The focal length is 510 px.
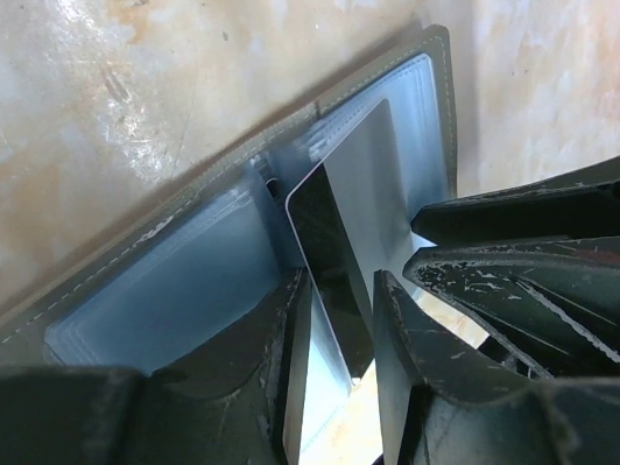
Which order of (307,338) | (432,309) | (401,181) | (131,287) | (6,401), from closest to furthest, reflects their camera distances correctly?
(6,401) < (131,287) < (307,338) < (401,181) < (432,309)

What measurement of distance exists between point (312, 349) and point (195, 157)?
2.78 inches

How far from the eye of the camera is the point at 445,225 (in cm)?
18.6

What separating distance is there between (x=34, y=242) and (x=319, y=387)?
10.2 cm

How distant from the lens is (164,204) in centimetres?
12.6

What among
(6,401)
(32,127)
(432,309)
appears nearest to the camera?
(6,401)

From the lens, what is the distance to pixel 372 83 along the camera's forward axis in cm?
15.7

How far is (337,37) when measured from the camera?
147 mm

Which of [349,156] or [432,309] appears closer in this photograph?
[349,156]

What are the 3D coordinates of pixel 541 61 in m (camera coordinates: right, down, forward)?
(0.113, -0.084, 0.237)

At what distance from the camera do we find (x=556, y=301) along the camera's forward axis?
6.04 inches

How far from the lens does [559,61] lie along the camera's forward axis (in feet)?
0.825

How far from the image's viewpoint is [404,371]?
81 mm

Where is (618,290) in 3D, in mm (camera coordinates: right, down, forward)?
(92, 17, 145)

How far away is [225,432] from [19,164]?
3.05 inches

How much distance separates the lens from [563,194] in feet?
0.548

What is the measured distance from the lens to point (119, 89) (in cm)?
11.0

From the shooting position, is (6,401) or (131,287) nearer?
(6,401)

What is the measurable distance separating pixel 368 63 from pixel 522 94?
11.3 centimetres

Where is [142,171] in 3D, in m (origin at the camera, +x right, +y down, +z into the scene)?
(-0.039, -0.014, 0.119)

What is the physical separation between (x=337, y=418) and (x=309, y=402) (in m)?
0.038

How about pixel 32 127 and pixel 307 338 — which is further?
pixel 307 338

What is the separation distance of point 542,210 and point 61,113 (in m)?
0.150
